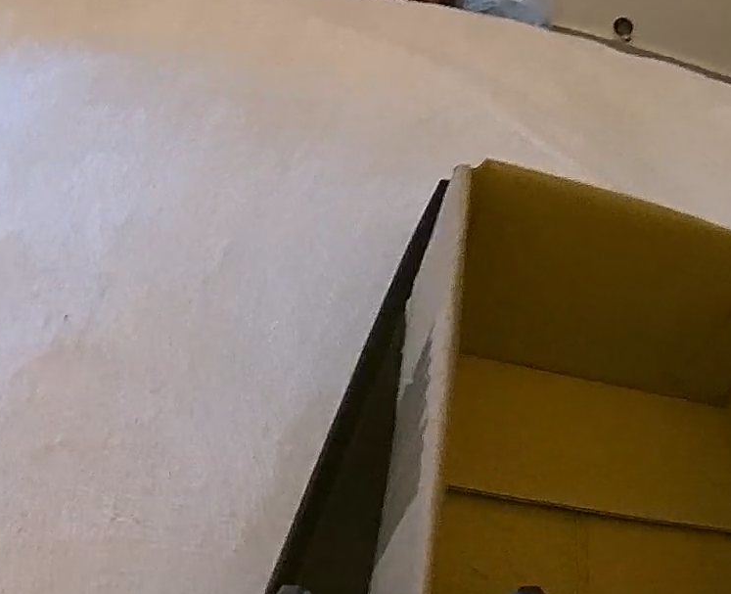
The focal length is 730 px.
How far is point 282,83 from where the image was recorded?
45.8cm

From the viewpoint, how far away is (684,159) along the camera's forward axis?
44.6cm

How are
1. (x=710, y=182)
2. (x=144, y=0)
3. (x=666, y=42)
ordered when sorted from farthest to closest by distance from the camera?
(x=666, y=42)
(x=144, y=0)
(x=710, y=182)

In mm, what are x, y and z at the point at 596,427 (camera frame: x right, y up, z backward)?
(93, -51, -280)

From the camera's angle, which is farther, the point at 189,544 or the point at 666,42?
the point at 666,42

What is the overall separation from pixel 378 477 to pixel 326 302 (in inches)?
3.66

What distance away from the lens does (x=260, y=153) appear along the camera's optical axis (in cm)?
40.5

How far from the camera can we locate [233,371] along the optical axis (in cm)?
29.8

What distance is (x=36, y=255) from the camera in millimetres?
340

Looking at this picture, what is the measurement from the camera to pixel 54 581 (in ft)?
0.745

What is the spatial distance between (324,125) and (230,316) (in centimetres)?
16.0

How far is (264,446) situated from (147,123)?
0.240 meters

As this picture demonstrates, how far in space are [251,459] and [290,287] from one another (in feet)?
0.305

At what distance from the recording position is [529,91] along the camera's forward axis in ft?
1.572

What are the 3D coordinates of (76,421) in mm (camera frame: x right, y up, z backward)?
(-117, -46, -275)

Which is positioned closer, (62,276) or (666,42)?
(62,276)

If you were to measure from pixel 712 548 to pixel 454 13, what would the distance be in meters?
0.448

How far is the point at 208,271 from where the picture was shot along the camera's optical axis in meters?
0.338

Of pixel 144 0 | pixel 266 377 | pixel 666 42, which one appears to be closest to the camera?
pixel 266 377

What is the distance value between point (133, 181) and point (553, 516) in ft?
0.905

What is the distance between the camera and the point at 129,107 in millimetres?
435

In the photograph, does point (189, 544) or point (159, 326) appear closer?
point (189, 544)

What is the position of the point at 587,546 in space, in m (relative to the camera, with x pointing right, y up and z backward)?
(0.081, -0.089, -0.246)
